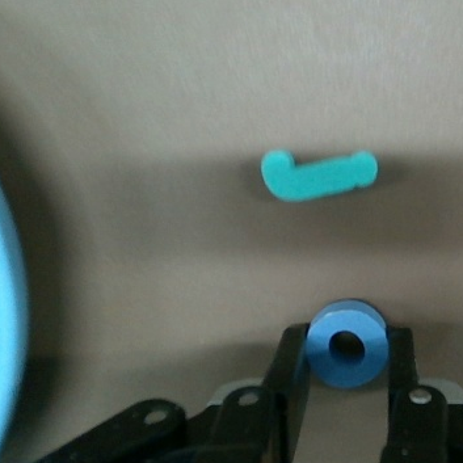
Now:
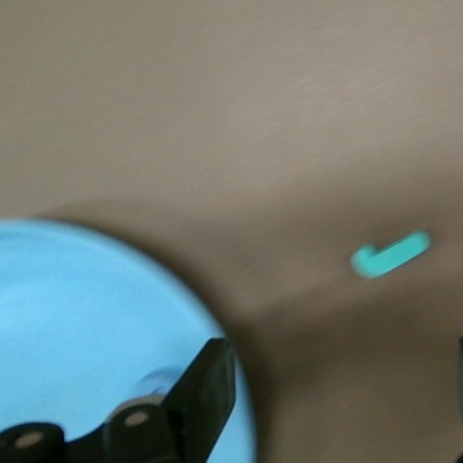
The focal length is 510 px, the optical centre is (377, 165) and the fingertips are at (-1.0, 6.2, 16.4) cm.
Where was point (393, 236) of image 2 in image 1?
[326, 153]
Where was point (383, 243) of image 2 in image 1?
[310, 157]
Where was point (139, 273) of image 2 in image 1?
out of view
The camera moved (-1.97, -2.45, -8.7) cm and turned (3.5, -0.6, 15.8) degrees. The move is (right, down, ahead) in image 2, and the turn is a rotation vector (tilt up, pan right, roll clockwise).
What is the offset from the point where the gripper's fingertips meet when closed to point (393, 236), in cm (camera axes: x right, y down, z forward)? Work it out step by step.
Match in image 1: (326, 153)
Lens distortion: small
With the camera's turn undone = (326, 153) rotated by (-3.5, 0.6, -15.8) degrees = (334, 197)
Shift in x = 334 - 393 = -59 px
Pixels from centre = 334 - 377 = -43 px
Depth = (focal length * move right - pixels from centre * move ahead) / shift = (510 * (-1.97) - (-43) * (-8.7)) / (-59) = (-1004.7 - 374.1) / (-59) = -1378.8 / (-59) = 23.4 cm
Right of the camera = (x - centre x) * depth / focal length = (393 - 377) * 23.4 / 510 = 0.7 cm
Down from the camera = (y - centre y) * depth / focal length = (236 - 165) * 23.4 / 510 = 3.3 cm
Offset = (right, down, depth) - fingertips = (0.7, 3.3, 23.4) - (-1.0, 6.2, 16.4) = (1.7, -2.9, 7.0) cm
Between the fingers? no
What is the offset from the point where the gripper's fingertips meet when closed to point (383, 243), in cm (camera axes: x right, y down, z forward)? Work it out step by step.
Match in image 1: (310, 157)
Lens distortion: small
With the camera's turn undone = (310, 157) rotated by (-3.5, 0.6, -15.8) degrees = (320, 206)
Shift in x = 320 - 383 = -63 px
Pixels from centre = 320 - 377 = -57 px
Depth = (focal length * move right - pixels from centre * move ahead) / shift = (510 * (-1.97) - (-57) * (-8.7)) / (-63) = (-1004.7 - 495.9) / (-63) = -1500.6 / (-63) = 23.8 cm
Right of the camera = (x - centre x) * depth / focal length = (383 - 377) * 23.8 / 510 = 0.3 cm
Down from the camera = (y - centre y) * depth / focal length = (243 - 165) * 23.8 / 510 = 3.6 cm
Offset = (right, down, depth) - fingertips = (0.3, 3.6, 23.8) - (-1.0, 6.2, 16.4) = (1.3, -2.6, 7.4) cm
Between the fingers? no
